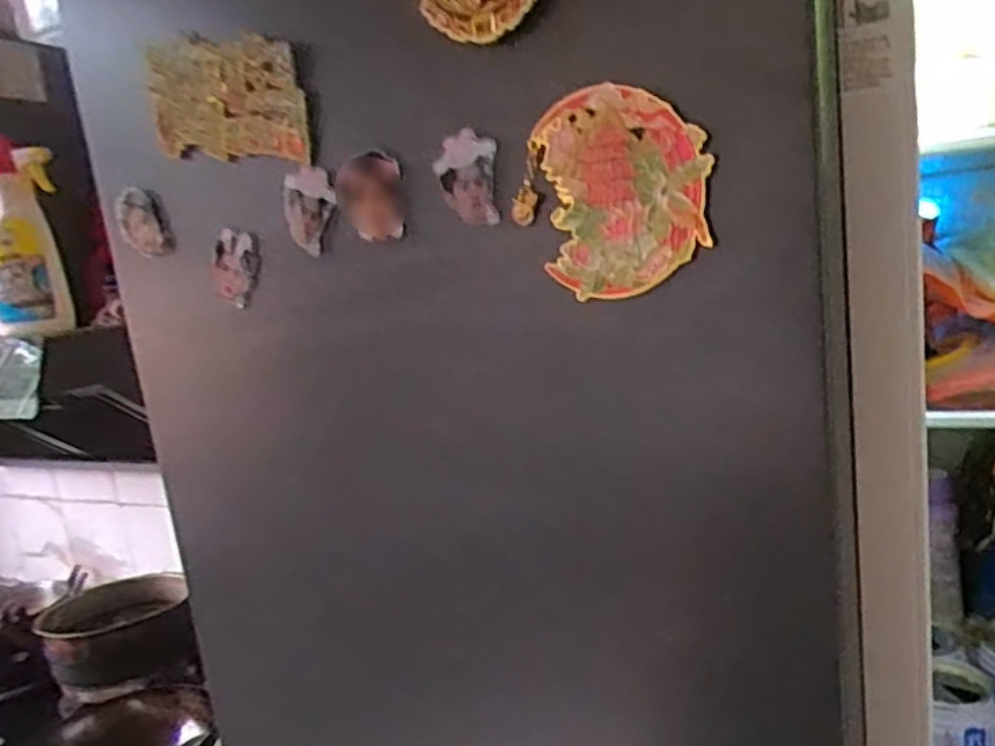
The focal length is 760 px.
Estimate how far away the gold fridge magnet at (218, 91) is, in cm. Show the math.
Endpoints: (149, 100), (307, 100)
Real size: about 7.7 cm
Size in the image = 307 - 149 = 158 px
Distance = focal length * real size / size in the image = 760 * 7.7 / 158 = 37.0 cm
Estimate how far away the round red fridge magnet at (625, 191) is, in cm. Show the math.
Endpoints: (613, 82), (613, 300)
Real size: about 8.3 cm
Size in the image = 300 - 82 = 218 px
Distance = focal length * real size / size in the image = 760 * 8.3 / 218 = 28.9 cm
